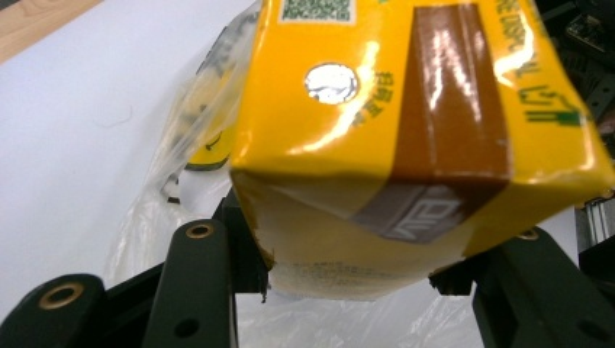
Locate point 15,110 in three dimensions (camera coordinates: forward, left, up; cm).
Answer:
(23.1, 21.6, 4.7)

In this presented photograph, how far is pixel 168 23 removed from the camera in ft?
1.006

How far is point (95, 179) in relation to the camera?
8.63 inches

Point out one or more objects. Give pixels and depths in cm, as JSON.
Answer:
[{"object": "yellow carton", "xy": [405, 131], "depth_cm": 4.3}]

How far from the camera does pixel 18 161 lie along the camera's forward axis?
0.214 meters

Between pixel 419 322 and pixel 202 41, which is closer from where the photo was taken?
pixel 419 322

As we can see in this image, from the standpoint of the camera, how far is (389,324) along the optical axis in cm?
21.2

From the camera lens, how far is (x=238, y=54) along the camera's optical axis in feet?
0.786

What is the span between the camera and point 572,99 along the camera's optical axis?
45 millimetres

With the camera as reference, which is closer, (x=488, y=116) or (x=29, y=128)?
(x=488, y=116)

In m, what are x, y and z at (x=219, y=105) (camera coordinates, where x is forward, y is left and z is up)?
(0.223, 0.062, 0.049)

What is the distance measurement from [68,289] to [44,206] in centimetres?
19.1

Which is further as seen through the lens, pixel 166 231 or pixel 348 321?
pixel 348 321

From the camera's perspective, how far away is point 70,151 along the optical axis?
0.738 ft

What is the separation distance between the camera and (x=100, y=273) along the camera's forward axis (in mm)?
192

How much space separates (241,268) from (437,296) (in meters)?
0.193

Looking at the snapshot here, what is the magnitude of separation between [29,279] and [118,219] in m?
0.055
